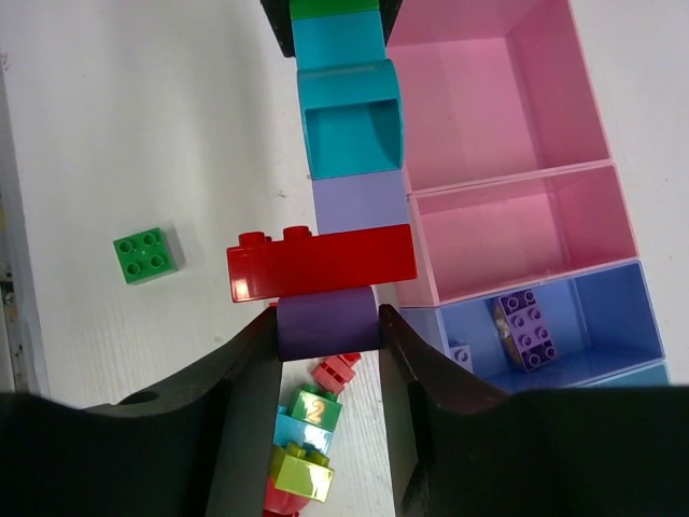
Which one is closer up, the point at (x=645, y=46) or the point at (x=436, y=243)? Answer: point at (x=436, y=243)
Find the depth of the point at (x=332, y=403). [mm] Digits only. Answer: 294
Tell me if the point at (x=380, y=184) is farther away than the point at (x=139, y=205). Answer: nope
